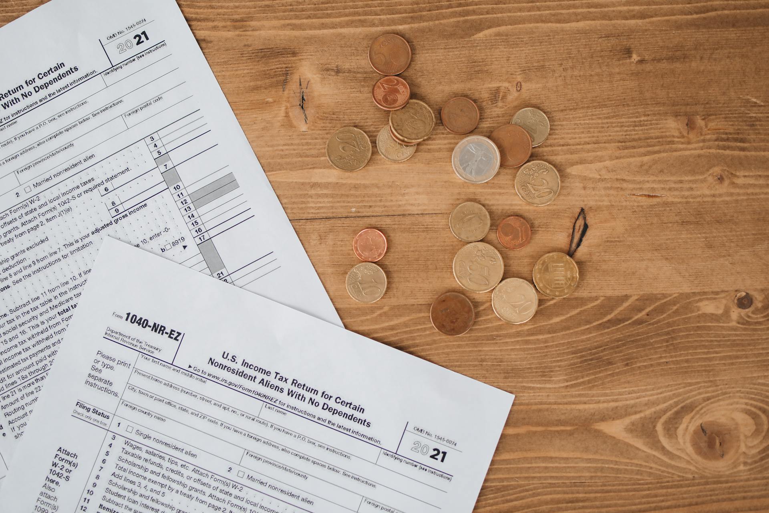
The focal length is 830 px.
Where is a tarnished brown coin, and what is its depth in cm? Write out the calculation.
Pixel: (478, 267)
Opposite edges: (453, 259), (501, 275)
Size in the image = √((501 - 453)² + (275 - 259)²) = 51 px
Physical size ≈ 2.4 cm
Distance = focal length × physical size / size in the image = 830 × 2.4 / 51 = 39.1 cm
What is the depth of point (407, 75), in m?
0.403
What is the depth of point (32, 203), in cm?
40.4
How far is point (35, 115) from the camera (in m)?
0.403
